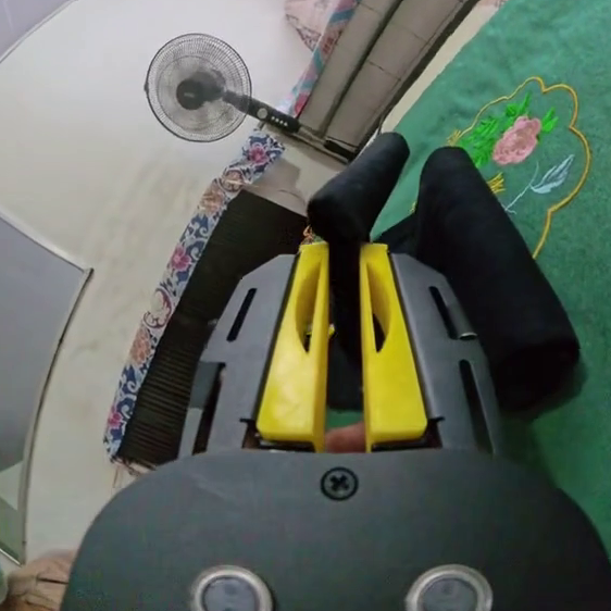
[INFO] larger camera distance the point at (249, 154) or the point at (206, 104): point at (249, 154)
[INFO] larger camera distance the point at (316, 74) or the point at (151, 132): point at (151, 132)
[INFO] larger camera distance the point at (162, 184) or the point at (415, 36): point at (162, 184)
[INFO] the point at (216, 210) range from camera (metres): 1.4
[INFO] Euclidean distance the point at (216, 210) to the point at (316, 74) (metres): 0.8
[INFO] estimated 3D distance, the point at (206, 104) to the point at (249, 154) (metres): 0.4
